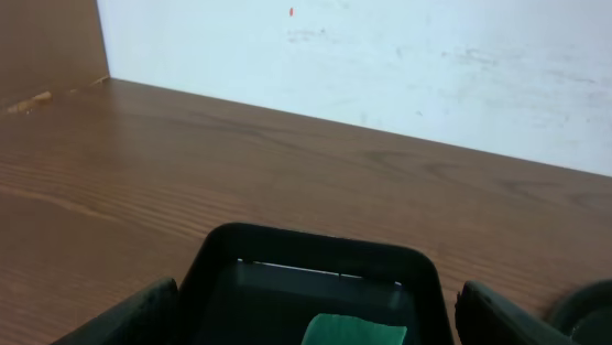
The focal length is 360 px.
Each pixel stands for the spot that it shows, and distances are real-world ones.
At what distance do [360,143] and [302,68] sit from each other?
0.514ft

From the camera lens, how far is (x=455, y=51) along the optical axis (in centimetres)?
51.5

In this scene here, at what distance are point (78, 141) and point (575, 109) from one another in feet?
2.318

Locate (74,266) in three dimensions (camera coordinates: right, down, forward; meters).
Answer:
(-0.196, 0.079, 0.308)

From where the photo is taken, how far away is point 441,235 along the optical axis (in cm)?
38.6

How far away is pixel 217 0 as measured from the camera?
564mm

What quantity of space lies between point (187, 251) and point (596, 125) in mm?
594

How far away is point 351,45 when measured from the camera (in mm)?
548

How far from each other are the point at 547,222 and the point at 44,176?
1.949ft

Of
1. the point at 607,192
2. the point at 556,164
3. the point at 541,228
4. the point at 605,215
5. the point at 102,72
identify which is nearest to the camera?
the point at 541,228

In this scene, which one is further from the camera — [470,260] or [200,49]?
[200,49]

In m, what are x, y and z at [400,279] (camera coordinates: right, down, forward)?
(0.083, 0.093, 0.309)

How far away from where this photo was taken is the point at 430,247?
367mm

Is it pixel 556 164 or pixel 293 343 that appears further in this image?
pixel 556 164

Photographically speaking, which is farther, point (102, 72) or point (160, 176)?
point (102, 72)

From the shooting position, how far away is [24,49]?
528 millimetres

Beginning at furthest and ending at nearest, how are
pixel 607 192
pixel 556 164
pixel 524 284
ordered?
1. pixel 556 164
2. pixel 607 192
3. pixel 524 284

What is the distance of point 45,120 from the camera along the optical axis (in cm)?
52.2

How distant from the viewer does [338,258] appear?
0.308 m

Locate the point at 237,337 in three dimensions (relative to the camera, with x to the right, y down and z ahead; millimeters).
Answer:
(-50, 120, 262)

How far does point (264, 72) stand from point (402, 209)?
33.5 centimetres

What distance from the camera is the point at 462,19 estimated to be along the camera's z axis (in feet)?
1.618

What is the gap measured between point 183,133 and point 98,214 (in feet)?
0.630
